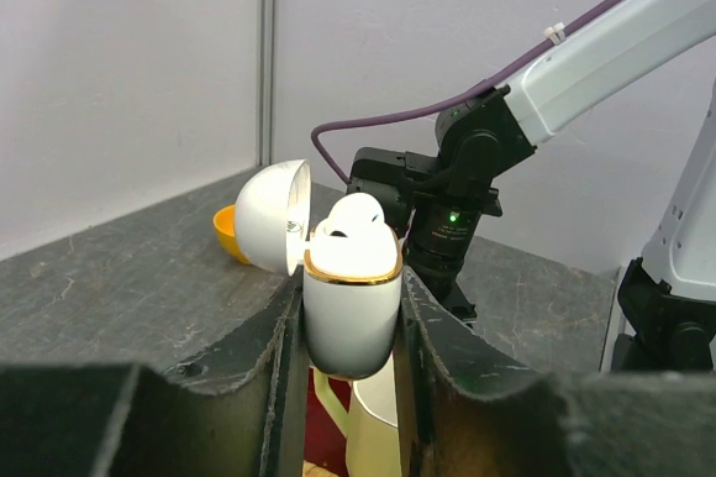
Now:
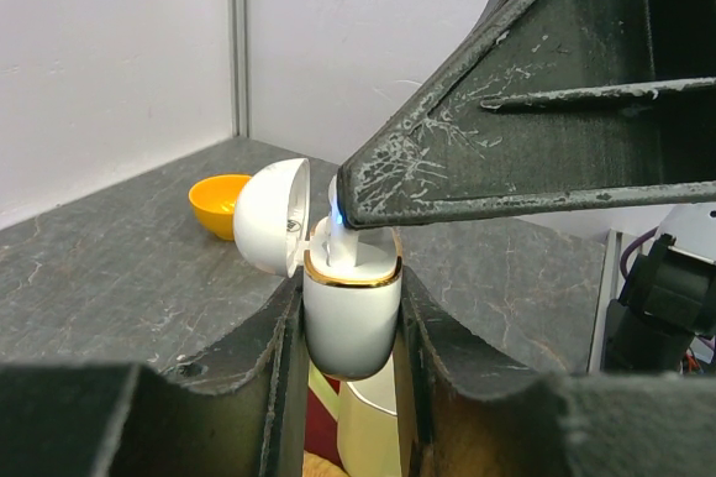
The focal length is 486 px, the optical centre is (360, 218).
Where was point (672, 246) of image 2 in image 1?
moved
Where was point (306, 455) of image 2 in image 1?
[315, 468]
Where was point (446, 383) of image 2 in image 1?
on the gripper
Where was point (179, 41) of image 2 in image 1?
[210, 76]
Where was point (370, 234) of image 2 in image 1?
moved
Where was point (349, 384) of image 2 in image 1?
[358, 398]
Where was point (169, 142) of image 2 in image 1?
[196, 170]
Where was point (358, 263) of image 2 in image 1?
moved
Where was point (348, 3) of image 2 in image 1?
[370, 44]
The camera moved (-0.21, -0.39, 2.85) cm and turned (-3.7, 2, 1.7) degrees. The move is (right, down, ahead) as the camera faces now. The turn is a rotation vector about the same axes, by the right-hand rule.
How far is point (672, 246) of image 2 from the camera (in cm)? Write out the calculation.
Match in image 1: it moved, so can't triangulate
Estimated depth ≈ 42.0 cm
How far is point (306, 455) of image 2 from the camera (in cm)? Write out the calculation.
Match in image 1: (315, 468)
Lens distortion: small
Corrected for the turn = (315, 468) rotated by (3.7, -2, -1.7) degrees = (306, 432)
Shift in y = 432 - 455 = -23 px
Pixels from centre = 432 - 218 = 214 px
Depth = (focal length · move down - pixels from centre · move ahead) / shift = (486 · (-0.39) - 214 · 2.85) / (-23) = (-189.54 - 609.9) / (-23) = -799.44 / (-23) = 34.8 cm
